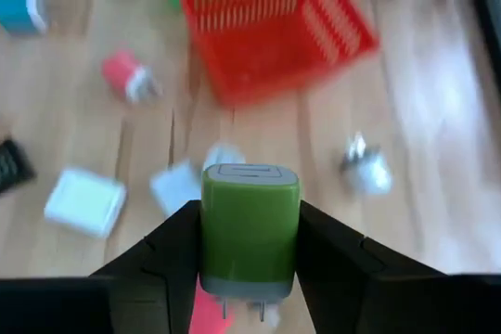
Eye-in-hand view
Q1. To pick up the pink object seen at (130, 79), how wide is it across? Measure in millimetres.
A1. Around 32 millimeters

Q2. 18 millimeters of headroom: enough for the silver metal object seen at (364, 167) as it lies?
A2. No

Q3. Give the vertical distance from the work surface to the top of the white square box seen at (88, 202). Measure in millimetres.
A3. Around 25 millimeters

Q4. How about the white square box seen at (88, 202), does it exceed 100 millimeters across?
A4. No

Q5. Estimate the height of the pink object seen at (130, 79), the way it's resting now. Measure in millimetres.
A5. Around 32 millimeters

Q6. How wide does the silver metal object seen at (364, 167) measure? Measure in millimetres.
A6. Around 36 millimeters

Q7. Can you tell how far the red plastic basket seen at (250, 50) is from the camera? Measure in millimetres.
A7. Around 305 millimeters

